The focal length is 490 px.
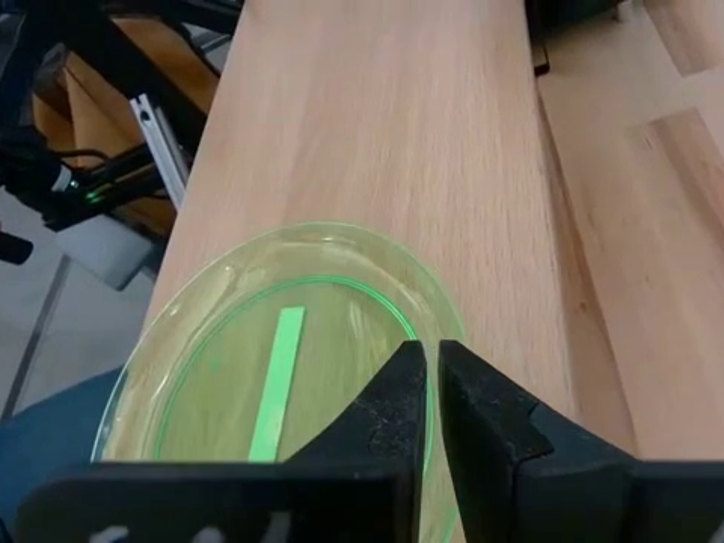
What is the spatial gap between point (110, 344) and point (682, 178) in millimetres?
1674

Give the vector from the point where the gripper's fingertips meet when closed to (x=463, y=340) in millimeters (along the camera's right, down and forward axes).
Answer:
(17, 4, 53)

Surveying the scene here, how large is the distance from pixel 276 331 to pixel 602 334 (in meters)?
0.192

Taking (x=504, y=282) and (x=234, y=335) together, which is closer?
(x=504, y=282)

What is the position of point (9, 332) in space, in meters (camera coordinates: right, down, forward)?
(-1.346, 0.234, 1.934)

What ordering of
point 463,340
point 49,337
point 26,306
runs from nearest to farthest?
point 463,340 → point 49,337 → point 26,306

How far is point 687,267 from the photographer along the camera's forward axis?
0.894ft

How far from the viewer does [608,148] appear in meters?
0.333

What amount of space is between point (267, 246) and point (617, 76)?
303 millimetres

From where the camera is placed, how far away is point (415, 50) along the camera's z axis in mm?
247

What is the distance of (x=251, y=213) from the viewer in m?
0.245

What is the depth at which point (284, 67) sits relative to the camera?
11.77 inches

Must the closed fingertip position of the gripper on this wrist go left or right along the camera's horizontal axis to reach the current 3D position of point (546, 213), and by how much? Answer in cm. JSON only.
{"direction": "right", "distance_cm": 4.9}

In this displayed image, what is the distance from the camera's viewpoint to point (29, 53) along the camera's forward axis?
0.648 m

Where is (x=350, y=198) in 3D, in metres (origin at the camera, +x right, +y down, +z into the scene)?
(-0.005, -0.032, 0.218)

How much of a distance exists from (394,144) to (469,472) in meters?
0.171

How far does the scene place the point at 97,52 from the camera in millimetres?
435

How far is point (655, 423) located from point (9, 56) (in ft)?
2.547

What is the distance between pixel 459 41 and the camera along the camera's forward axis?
0.235 metres

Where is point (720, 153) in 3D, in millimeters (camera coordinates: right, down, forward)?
(225, -75, 293)

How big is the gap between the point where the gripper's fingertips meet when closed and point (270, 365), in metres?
0.103

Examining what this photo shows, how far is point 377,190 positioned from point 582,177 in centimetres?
19.2

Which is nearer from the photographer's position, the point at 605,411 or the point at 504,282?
the point at 504,282

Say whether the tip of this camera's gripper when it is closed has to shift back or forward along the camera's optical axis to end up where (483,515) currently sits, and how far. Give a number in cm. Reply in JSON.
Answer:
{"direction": "back", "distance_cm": 3.8}

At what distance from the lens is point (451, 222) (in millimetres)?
187

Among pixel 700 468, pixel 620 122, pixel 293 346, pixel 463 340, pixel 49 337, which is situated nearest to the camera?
pixel 700 468

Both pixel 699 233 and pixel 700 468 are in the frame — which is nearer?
pixel 700 468
